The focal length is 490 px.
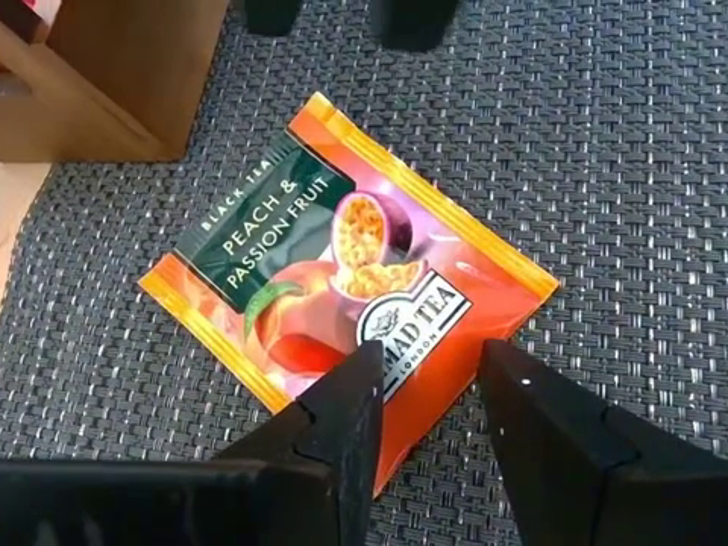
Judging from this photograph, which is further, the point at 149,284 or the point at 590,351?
the point at 149,284

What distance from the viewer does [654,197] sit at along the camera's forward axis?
11.4 centimetres

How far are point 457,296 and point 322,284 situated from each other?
0.109ft

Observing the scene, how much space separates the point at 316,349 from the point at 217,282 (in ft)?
0.11

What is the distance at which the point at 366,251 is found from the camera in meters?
0.12

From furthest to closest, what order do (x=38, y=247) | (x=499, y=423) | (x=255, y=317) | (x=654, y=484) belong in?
(x=38, y=247) > (x=255, y=317) > (x=499, y=423) > (x=654, y=484)

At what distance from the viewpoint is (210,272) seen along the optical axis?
0.13 m

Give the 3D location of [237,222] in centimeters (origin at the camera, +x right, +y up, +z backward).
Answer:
(-3.4, 1.4, -13.2)

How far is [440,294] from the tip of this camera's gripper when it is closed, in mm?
17

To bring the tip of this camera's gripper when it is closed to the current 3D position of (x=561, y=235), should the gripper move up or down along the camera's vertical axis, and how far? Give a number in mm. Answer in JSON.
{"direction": "up", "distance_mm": 29}

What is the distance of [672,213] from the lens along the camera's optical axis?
0.366 feet

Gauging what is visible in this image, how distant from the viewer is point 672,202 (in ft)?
0.37

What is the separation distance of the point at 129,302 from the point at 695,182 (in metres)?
0.15

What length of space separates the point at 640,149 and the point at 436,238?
0.179 ft

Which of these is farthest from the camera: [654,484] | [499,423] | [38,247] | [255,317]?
[38,247]

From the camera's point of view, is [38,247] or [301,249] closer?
[301,249]

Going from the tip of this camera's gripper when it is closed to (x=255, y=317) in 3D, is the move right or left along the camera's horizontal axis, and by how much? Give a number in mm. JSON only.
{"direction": "left", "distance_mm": 39}

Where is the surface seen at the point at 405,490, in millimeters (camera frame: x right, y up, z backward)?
(9, -48, -107)

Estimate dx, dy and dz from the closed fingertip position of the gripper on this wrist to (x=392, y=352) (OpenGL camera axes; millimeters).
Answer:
(-6, 2, -4)

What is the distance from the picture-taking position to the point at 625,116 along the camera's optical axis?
121 mm

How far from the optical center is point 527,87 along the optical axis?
130 millimetres

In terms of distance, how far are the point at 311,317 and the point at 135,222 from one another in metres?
0.07

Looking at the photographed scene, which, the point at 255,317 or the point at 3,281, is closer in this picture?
the point at 255,317

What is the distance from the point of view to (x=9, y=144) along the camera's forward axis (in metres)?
0.16

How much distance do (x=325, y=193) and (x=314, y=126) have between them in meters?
0.02

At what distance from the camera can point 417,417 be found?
10.8cm

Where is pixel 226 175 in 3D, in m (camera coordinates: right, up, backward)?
(-0.040, 0.028, -0.144)
